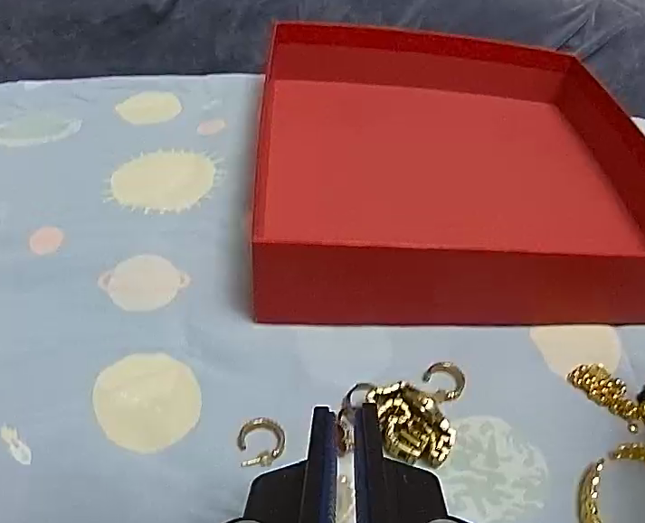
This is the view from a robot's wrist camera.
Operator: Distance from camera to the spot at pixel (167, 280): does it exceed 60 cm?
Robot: No.
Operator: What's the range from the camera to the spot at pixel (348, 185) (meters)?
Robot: 0.324
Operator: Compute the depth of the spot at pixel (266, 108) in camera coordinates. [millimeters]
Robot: 293
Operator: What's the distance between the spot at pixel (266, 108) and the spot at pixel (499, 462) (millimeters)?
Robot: 210
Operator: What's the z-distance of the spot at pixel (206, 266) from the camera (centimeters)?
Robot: 26.9
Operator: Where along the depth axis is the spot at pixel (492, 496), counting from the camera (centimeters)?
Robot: 19.3
